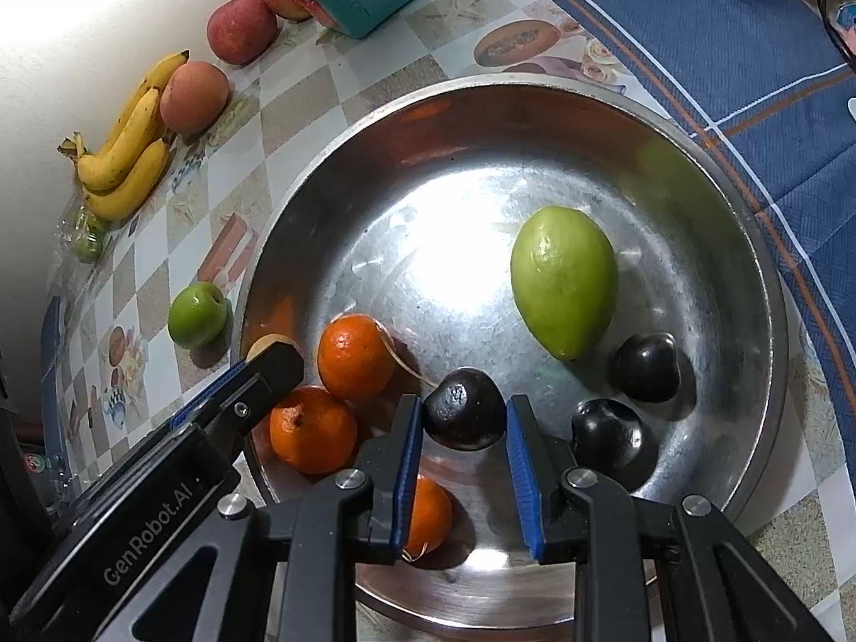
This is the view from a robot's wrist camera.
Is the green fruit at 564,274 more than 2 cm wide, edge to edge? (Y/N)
Y
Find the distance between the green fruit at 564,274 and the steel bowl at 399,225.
9.5 cm
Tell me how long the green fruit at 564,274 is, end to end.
5.2 cm
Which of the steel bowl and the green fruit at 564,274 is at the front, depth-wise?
the green fruit
